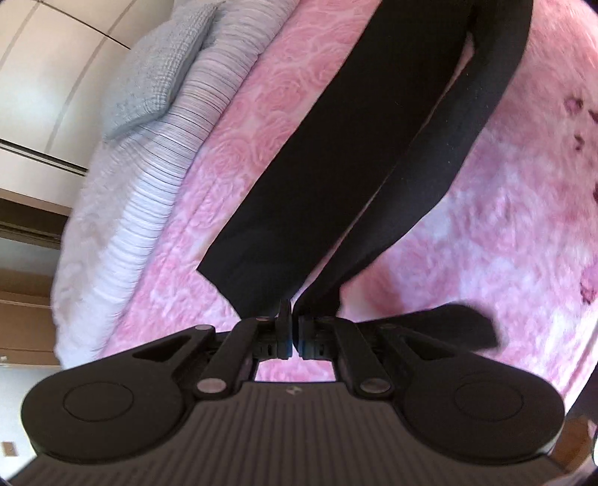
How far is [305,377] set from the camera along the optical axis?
0.385m

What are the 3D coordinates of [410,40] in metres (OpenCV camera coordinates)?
(0.200, -0.369, 0.364)

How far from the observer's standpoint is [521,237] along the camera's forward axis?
272 millimetres

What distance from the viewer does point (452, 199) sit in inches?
12.63

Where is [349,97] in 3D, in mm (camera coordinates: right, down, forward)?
(87, -254, 417)

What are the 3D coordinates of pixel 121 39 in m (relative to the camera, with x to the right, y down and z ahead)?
(-1.031, -1.226, 1.035)

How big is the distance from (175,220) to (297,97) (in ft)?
1.251

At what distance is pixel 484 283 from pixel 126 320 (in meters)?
0.831

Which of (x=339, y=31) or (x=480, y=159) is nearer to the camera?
(x=480, y=159)

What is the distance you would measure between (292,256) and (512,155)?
365 millimetres

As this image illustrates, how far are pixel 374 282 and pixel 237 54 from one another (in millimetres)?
528

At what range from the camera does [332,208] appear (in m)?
0.421

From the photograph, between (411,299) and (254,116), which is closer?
(411,299)

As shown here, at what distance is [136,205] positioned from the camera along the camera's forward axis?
1.817 feet

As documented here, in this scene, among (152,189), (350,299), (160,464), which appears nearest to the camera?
(160,464)

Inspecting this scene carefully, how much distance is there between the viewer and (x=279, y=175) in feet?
1.551

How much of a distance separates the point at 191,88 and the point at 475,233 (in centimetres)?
59.0

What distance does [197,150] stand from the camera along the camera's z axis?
22.70 inches

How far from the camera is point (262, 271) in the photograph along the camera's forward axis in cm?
46.3

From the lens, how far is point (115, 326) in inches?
26.20

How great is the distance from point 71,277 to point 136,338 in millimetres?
358

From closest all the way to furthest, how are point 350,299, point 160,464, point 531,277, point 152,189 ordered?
1. point 160,464
2. point 531,277
3. point 350,299
4. point 152,189

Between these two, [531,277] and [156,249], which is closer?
[531,277]
